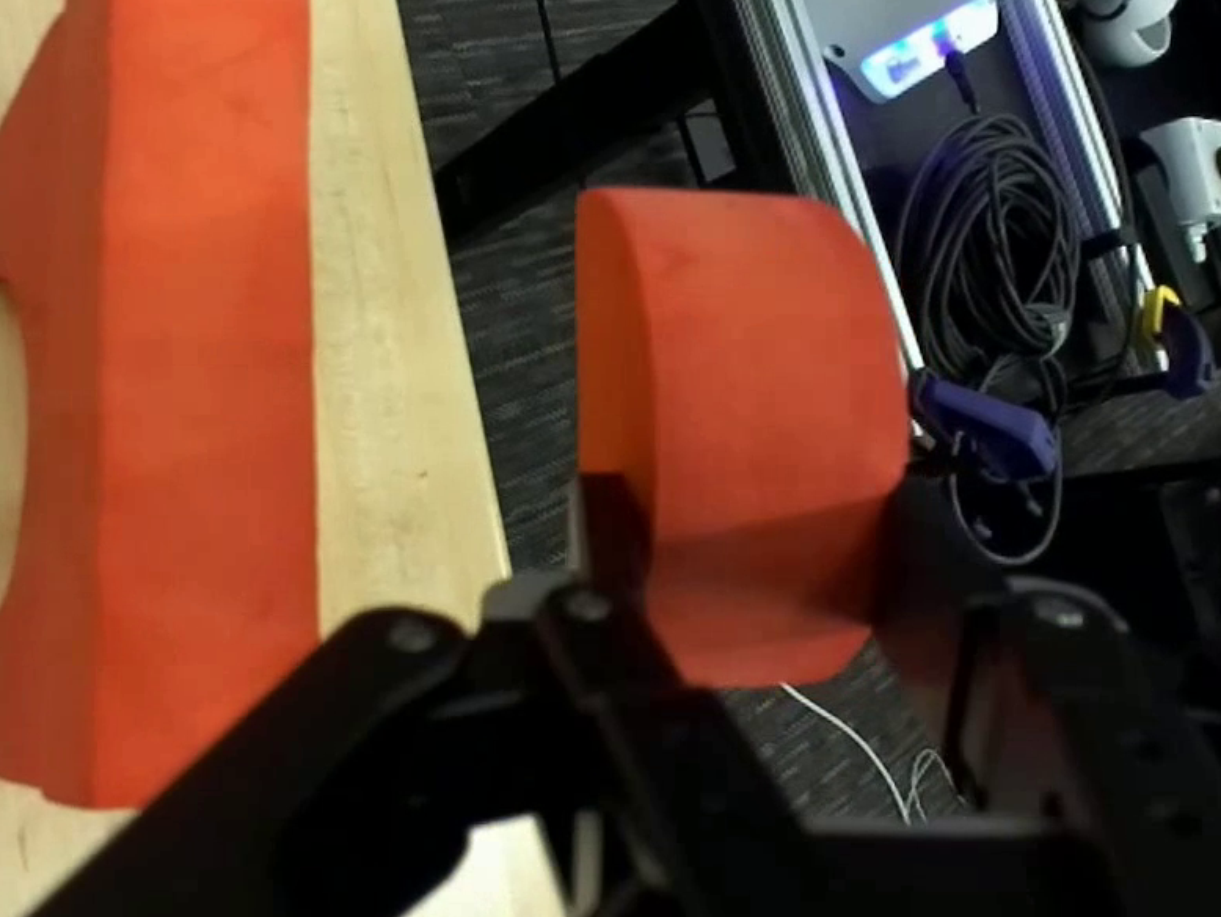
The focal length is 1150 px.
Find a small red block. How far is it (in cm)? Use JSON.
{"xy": [763, 382], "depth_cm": 15.7}
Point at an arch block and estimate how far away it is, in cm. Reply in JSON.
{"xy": [203, 363], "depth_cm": 19.4}
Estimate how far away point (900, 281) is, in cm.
63.7
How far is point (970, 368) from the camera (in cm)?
67.4
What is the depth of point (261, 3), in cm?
21.2
